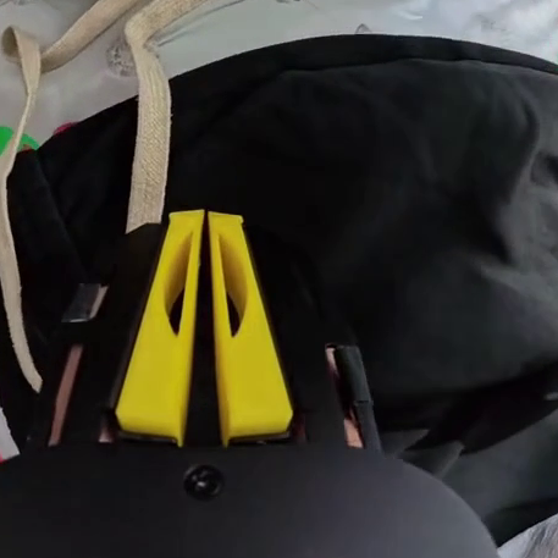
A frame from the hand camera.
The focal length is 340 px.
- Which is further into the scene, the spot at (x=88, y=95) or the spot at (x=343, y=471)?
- The spot at (x=88, y=95).
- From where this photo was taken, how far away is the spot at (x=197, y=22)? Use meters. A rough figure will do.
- 0.18 m.
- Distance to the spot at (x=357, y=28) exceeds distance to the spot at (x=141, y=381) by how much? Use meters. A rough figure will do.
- 0.14 m.
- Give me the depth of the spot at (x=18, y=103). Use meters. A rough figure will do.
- 0.17 m.
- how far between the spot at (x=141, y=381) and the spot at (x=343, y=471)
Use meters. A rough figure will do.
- 0.04 m.
